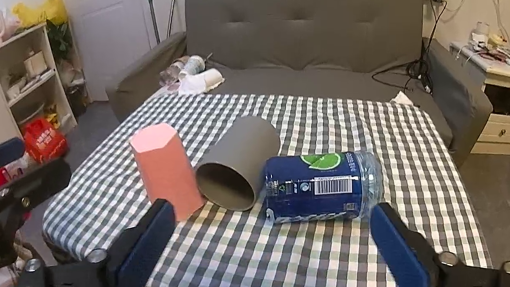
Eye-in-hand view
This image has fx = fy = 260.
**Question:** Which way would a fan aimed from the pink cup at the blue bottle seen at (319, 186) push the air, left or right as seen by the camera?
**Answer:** Right.

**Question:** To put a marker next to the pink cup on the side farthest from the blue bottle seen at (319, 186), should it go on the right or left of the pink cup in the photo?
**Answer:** Left.

